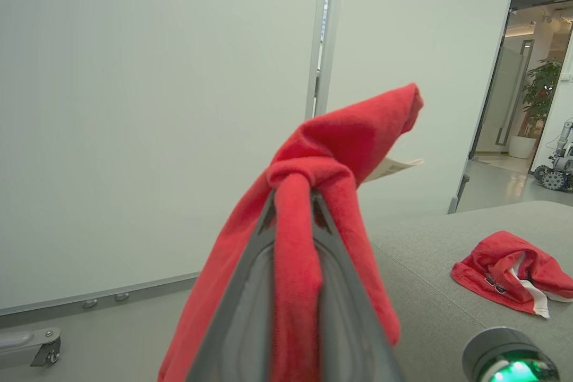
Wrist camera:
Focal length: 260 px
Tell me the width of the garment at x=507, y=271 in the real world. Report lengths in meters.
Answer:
Approx. 0.117 meters
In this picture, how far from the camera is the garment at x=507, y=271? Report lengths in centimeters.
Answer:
Approx. 44.7 centimeters
